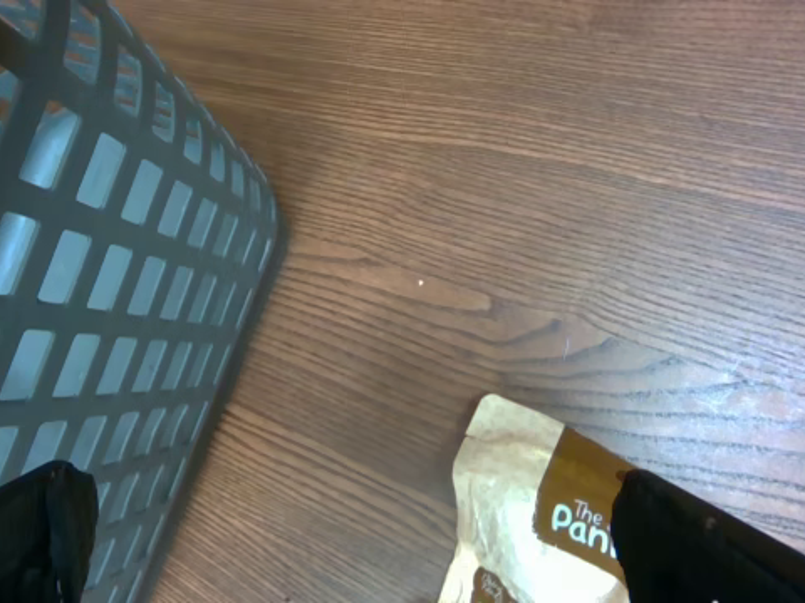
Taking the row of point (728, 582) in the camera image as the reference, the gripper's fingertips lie above it.
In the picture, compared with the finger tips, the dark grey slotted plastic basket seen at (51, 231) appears higher.
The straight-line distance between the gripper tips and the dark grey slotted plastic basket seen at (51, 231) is 14 cm.
